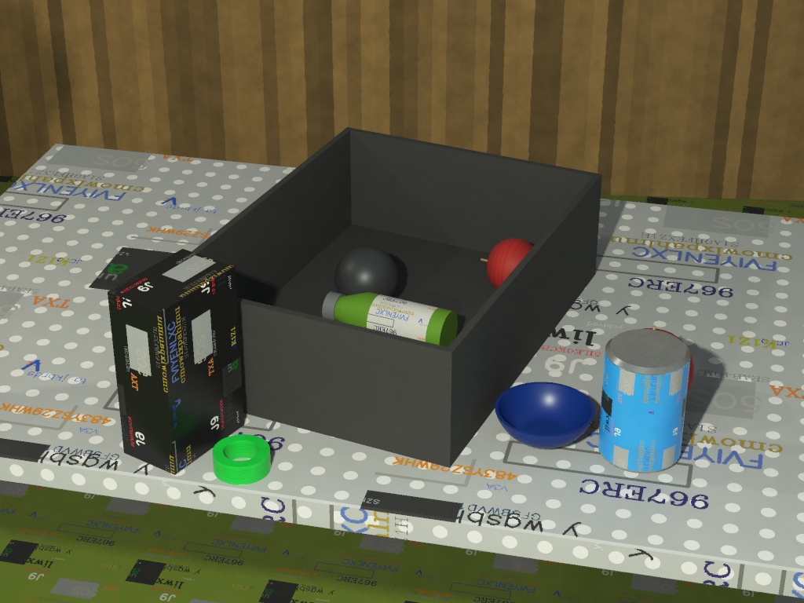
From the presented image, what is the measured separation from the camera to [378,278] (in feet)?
5.34

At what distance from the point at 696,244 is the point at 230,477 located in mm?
666

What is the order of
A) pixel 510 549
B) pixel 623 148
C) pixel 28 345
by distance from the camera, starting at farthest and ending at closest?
pixel 623 148, pixel 28 345, pixel 510 549

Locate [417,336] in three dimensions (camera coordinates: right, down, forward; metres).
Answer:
(0.015, 0.034, 1.569)

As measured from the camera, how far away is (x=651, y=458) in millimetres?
1404

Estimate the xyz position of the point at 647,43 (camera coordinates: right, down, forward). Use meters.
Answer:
(0.598, -0.629, 3.896)

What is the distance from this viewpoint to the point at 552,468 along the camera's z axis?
142.4 centimetres

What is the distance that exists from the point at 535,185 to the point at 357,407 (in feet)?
1.30

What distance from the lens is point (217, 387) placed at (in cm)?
143.0

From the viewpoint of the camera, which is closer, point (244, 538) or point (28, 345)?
point (28, 345)

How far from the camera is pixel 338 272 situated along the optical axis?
1642mm

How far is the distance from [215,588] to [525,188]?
4.170 ft

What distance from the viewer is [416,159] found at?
176.4cm

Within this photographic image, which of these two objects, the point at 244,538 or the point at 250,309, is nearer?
the point at 250,309

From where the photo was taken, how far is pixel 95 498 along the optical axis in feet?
9.72

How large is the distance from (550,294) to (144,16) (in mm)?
2579

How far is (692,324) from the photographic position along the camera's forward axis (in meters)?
1.65
